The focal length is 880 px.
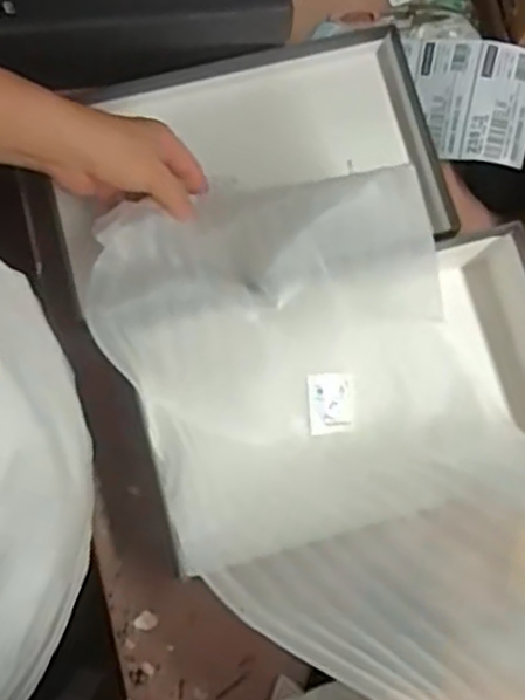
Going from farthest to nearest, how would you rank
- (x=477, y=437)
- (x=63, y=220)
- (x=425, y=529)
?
(x=63, y=220), (x=477, y=437), (x=425, y=529)

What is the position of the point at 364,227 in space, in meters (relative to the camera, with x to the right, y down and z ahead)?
(0.068, -0.082, 0.586)

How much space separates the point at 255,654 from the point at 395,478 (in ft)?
0.550

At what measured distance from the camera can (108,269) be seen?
0.610 m

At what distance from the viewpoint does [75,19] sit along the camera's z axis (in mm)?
634

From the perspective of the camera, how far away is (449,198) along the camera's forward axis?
70.9 centimetres

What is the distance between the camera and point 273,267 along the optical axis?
1.912 feet

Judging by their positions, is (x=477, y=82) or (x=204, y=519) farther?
(x=477, y=82)

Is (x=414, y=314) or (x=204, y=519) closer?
(x=204, y=519)

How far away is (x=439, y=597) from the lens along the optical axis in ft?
1.728

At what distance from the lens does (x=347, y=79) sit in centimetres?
73.7

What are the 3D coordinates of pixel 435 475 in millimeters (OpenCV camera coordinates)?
(116, 84, 590)

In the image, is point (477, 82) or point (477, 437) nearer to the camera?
point (477, 437)

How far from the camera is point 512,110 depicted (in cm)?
69.3

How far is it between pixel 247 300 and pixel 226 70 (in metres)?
0.233

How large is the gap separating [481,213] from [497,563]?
1.006ft

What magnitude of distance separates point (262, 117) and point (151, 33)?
0.382 feet

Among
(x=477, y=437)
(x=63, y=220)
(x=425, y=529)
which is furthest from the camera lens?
(x=63, y=220)

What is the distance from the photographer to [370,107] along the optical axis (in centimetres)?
72.8

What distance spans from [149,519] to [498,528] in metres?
0.259

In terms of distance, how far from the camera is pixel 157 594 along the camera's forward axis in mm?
645

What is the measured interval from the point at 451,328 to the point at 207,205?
0.209 m

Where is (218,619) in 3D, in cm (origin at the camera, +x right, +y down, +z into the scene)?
(-3.2, 19.5, 64.2)
